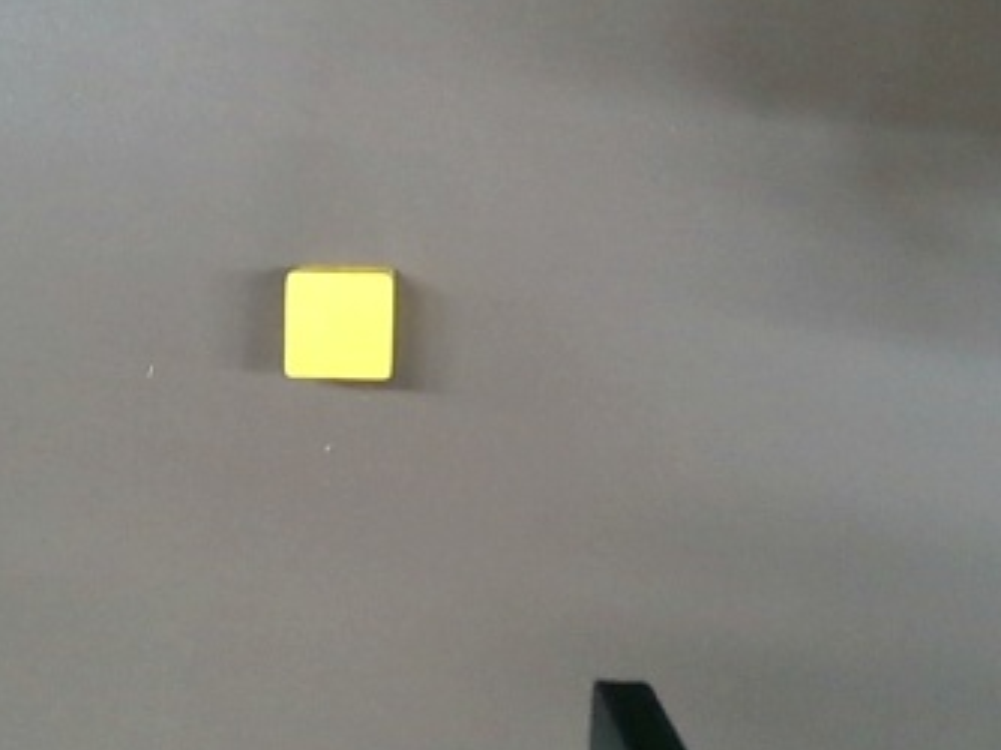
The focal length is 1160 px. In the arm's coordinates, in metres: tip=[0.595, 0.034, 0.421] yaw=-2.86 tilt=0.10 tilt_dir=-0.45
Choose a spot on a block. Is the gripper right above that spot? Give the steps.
Block: pixel (337, 328)
Spot straight below the gripper: (366, 376)
Gap right in the image ≈ -0.014 m
Gap up in the image ≈ 0.022 m
Image right, in the arm's axes = (cos(yaw), sin(yaw)) = (cos(-2.86), sin(-2.86)) = (-0.961, -0.278)
Image up, in the arm's axes = (-sin(yaw), cos(yaw)) = (0.278, -0.961)
Move = gap right × image right + gap up × image up = -0.014 × (-0.961, -0.278) + 0.022 × (0.278, -0.961) = (0.020, -0.017) m
Goal = tip + move = (0.595, 0.034) + (0.020, -0.017) = (0.615, 0.017) m
Length of the move = √(0.020² + (-0.017)²) = 0.026 m
Lined up (within 0.02 m)? 0.026 ≥ 0.02, so no
